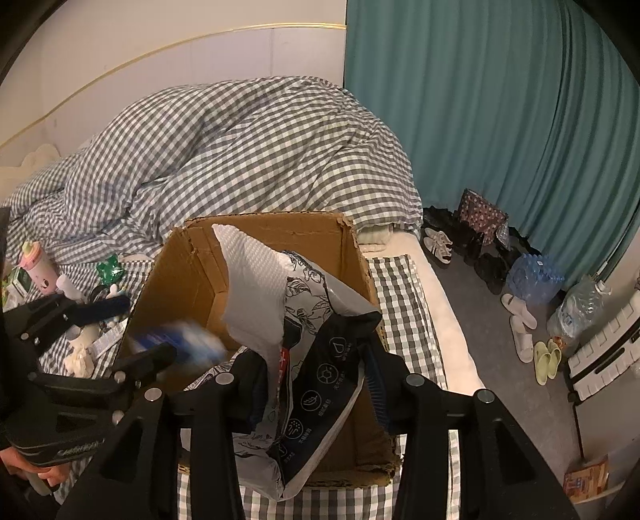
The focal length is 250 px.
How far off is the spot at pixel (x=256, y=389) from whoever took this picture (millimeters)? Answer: Approximately 78 mm.
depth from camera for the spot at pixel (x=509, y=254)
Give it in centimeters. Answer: I'd estimate 137.7 cm.
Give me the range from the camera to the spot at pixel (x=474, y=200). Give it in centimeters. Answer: 143.4 cm, roughly.
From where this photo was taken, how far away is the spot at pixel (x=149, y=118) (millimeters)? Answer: The camera is 312 mm from the spot at pixel (x=149, y=118).
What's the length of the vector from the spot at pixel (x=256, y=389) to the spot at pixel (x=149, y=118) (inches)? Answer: 19.4 in or so.
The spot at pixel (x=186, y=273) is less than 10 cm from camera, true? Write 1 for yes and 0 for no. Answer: 0
